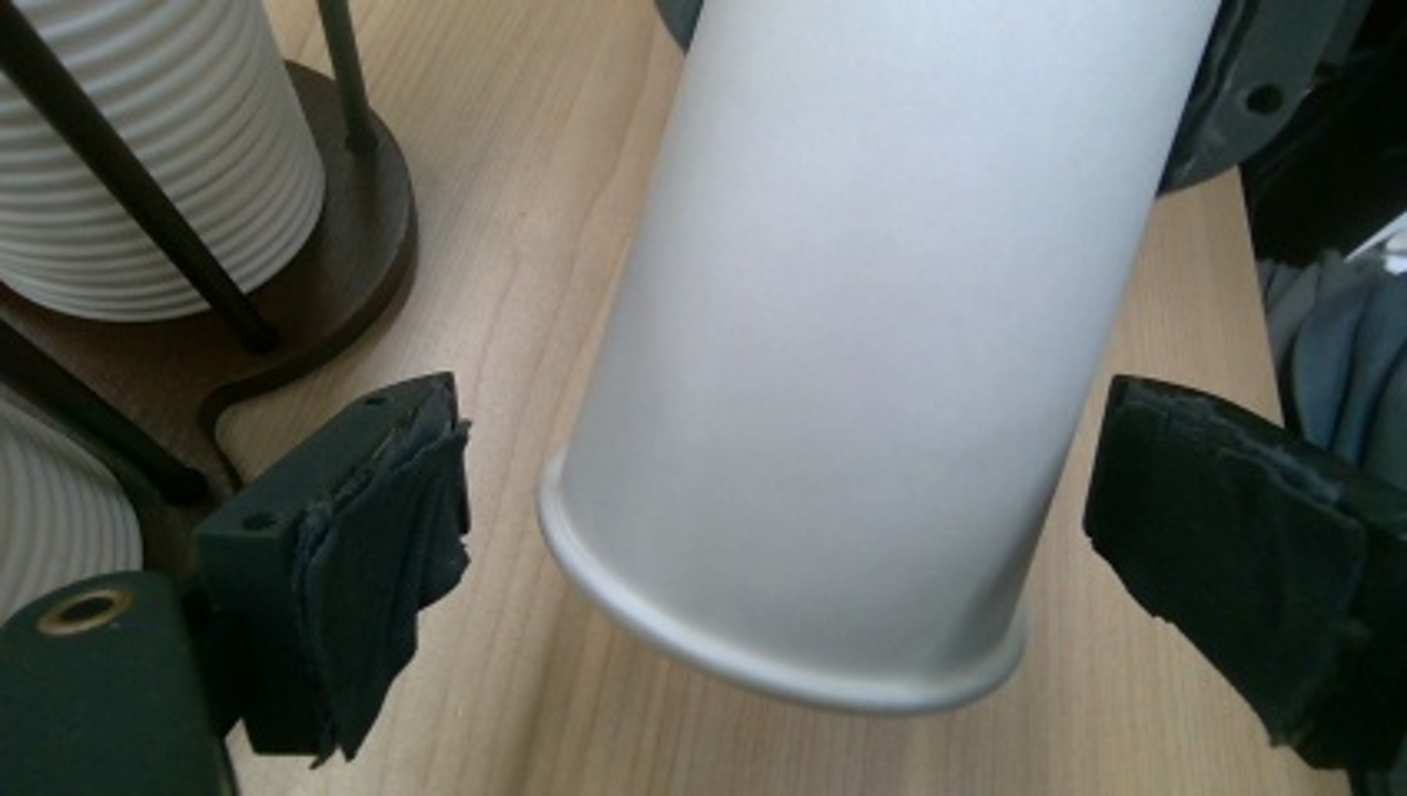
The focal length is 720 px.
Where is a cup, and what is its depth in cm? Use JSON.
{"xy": [881, 333], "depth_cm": 6.2}
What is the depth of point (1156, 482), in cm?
7.7
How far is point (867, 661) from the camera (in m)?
0.073
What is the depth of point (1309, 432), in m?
0.239
